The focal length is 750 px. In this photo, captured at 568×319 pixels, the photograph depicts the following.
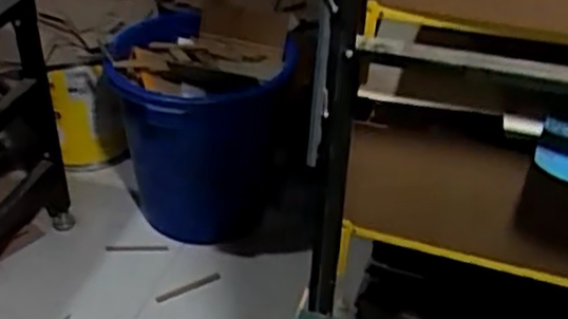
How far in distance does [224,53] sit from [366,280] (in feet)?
2.568

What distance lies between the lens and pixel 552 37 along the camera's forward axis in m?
0.779

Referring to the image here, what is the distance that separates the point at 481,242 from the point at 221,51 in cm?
111.9

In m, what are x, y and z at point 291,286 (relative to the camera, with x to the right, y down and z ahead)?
(0.016, 0.299, 1.762)

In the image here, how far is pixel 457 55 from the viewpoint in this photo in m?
0.800

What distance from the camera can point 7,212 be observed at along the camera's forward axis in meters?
1.737

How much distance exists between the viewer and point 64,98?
1.986 meters

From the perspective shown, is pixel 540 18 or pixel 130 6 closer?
pixel 540 18

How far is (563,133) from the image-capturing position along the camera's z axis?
2.875 feet

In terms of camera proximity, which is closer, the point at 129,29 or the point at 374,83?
the point at 374,83

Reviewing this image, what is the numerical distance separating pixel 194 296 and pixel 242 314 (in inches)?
6.07

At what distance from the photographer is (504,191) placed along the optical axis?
869 mm

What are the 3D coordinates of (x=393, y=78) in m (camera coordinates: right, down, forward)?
(0.122, -0.091, 0.897)

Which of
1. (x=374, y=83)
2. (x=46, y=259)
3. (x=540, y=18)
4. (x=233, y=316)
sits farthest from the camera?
(x=46, y=259)

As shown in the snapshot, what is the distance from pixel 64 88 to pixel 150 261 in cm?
50.7

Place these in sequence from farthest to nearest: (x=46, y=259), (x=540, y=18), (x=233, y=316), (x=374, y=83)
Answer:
1. (x=46, y=259)
2. (x=233, y=316)
3. (x=374, y=83)
4. (x=540, y=18)

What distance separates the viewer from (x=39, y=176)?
178.3 centimetres

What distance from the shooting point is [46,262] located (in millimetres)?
1903

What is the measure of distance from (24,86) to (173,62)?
42.8 cm

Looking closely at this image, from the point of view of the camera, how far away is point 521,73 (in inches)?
30.35

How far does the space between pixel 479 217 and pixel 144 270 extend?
3.815 feet

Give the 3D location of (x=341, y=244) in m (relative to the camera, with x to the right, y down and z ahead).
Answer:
(0.075, 0.115, 1.027)
